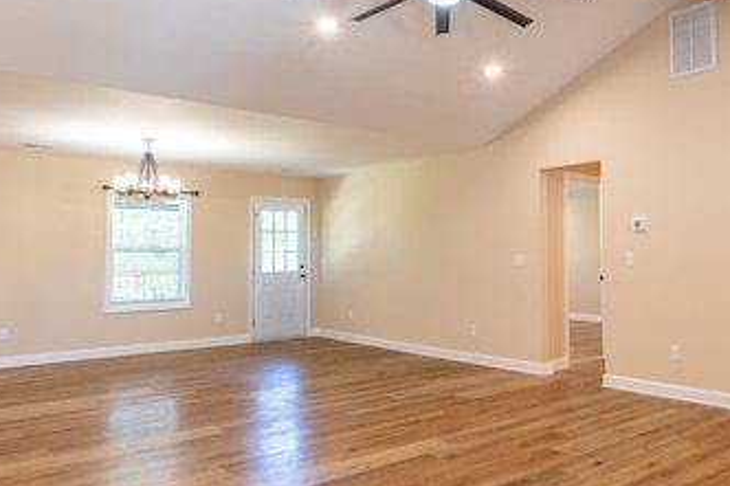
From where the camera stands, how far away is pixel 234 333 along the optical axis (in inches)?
373

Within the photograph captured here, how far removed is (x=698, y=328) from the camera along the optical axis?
4.71 m

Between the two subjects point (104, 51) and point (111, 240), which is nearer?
point (104, 51)

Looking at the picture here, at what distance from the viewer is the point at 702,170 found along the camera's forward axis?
4680 millimetres

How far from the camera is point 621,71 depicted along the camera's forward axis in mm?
5330

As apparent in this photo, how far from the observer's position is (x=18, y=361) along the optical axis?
8084 millimetres

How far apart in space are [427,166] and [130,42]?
4065 mm

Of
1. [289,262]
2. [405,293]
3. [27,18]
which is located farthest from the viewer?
[289,262]

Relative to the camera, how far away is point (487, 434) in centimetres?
426

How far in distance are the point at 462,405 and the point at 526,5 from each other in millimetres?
3215

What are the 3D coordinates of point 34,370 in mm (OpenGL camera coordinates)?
(-3496, -1383, -7770)

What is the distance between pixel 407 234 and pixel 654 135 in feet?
12.1

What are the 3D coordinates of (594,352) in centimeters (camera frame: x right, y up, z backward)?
(282, -134, -721)

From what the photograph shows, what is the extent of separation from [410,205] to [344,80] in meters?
3.12

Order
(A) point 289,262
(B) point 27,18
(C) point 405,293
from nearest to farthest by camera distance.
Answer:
(B) point 27,18, (C) point 405,293, (A) point 289,262

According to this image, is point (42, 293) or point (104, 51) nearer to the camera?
point (104, 51)

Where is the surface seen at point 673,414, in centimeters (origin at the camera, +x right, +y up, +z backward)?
(237, -132, -442)

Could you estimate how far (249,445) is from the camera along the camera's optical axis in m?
4.39

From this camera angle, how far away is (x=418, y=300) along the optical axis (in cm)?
787

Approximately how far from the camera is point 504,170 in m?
6.60

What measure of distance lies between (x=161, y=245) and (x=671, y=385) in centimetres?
674

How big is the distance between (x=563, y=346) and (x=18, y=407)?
4.94 m
